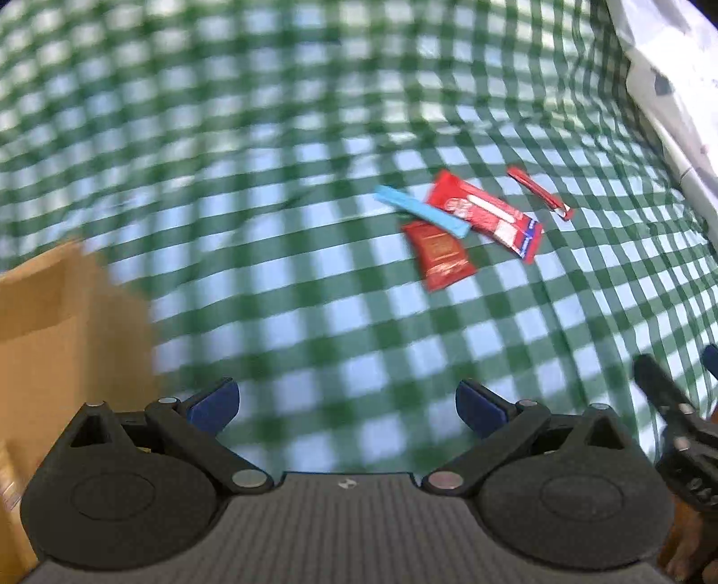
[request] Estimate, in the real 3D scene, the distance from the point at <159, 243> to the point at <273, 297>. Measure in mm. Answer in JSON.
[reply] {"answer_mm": 167}
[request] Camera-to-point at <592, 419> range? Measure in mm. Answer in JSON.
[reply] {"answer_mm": 74}
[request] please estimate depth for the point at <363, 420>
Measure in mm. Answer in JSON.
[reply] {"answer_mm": 277}
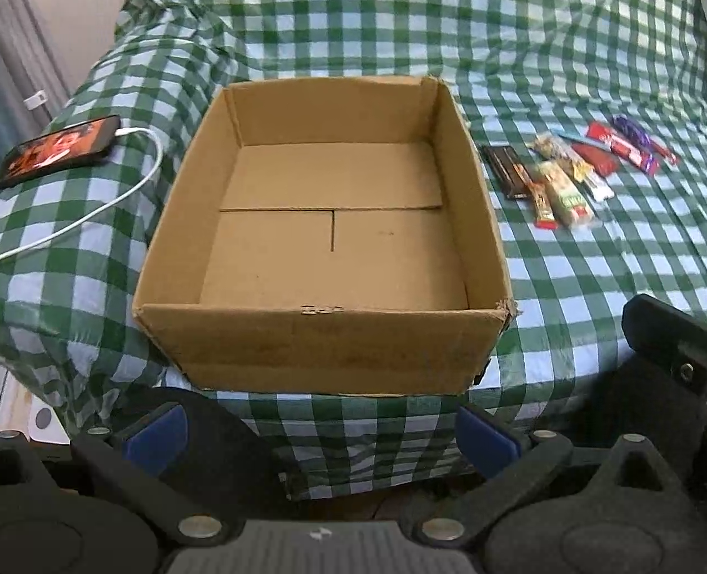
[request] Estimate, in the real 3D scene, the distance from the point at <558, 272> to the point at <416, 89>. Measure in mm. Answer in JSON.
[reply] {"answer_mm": 286}
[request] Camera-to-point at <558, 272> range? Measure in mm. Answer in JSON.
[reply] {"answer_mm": 442}
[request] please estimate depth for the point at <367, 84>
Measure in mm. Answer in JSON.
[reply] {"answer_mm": 489}
